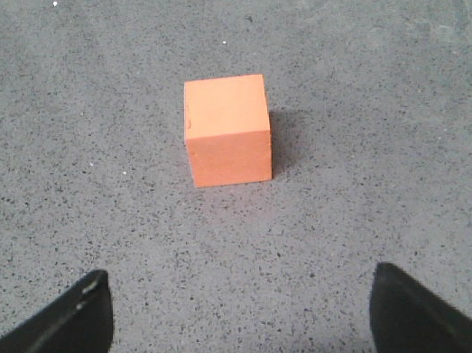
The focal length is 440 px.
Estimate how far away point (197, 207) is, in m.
0.343
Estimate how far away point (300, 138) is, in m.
0.379
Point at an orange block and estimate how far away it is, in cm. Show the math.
Pixel: (227, 128)
Edge pixels: (221, 78), (232, 183)
Span in pixels = √((232 − 221)² + (183 − 78)²) = 106 px
True span ≈ 8.1 cm
Distance from the camera = focal length × true span ÷ span in pixels = 440 × 8.1 ÷ 106 = 33.6 cm
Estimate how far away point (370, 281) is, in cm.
29.8
